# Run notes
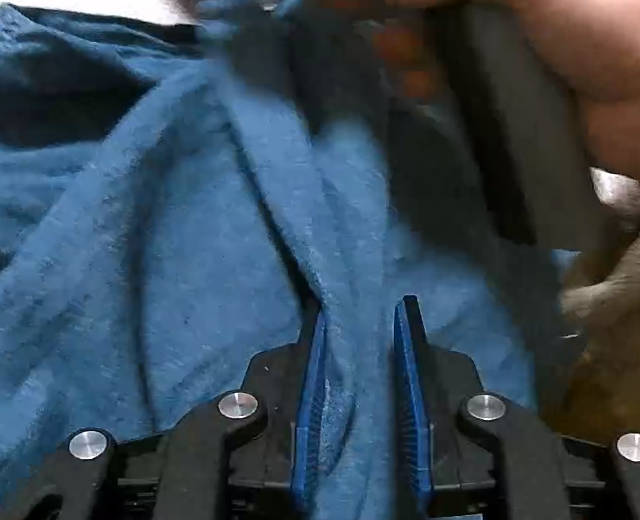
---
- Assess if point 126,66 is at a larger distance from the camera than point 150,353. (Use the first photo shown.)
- Yes.
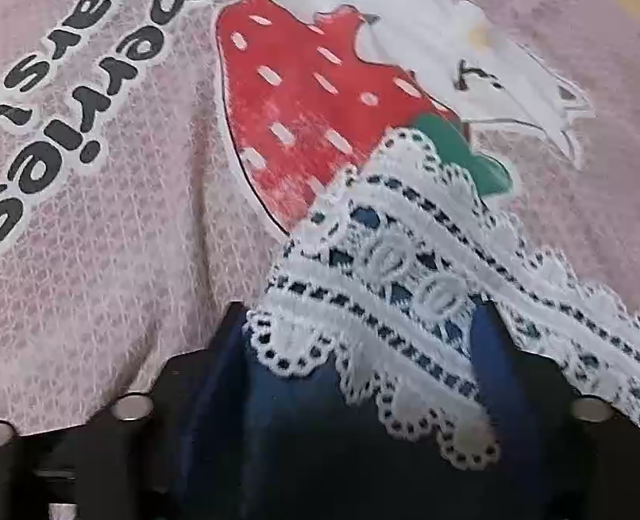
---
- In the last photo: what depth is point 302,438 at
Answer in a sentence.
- I'd estimate 0.102 meters.
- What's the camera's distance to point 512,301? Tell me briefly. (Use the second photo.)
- Looks like 0.116 meters.
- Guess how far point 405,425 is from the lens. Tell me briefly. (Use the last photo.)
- 0.108 meters or so.
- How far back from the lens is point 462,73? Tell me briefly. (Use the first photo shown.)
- Approximately 0.133 meters.
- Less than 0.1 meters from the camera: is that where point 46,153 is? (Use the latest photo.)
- No.
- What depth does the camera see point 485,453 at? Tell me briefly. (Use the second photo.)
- About 0.108 meters from the camera.
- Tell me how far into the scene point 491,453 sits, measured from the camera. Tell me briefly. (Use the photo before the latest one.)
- 0.072 meters from the camera.
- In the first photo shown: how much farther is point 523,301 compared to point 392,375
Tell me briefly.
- 0.045 meters farther.
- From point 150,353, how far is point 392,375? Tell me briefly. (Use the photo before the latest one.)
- 0.064 meters or so.
